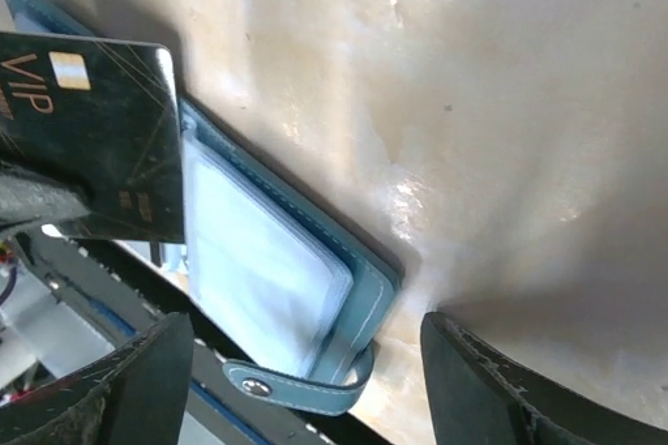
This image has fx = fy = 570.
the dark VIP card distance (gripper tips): 9.0cm
